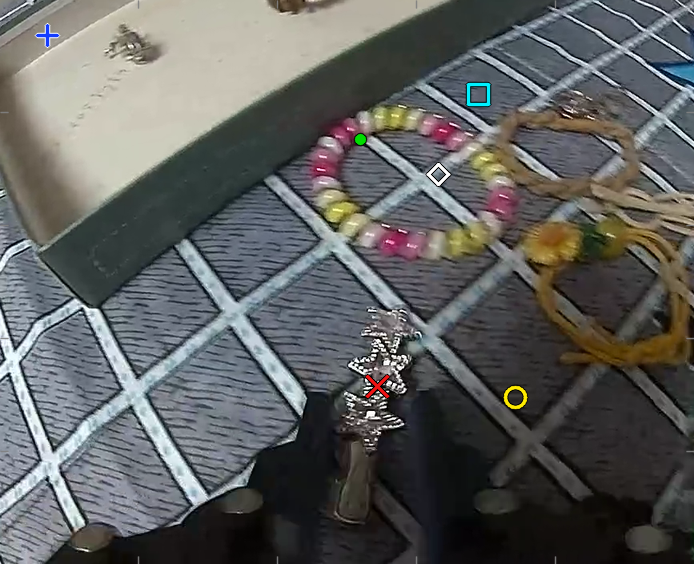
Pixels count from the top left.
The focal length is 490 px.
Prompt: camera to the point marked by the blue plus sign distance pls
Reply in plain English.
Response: Close to 23.9 centimetres.

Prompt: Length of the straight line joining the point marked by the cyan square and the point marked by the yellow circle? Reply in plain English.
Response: It comes to 13.0 centimetres.

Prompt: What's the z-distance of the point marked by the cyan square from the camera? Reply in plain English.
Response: 19.4 centimetres or so.

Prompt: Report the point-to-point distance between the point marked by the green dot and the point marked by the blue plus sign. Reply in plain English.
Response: 22.5 centimetres or so.

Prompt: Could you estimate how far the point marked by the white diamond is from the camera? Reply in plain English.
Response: 17.2 centimetres or so.

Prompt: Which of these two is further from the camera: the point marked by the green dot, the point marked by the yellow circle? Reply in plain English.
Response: The point marked by the green dot is deeper.

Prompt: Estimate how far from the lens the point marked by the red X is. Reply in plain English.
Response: I'd estimate 13.2 centimetres.

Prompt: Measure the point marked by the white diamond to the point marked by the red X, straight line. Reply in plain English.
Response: I get 8.1 centimetres.

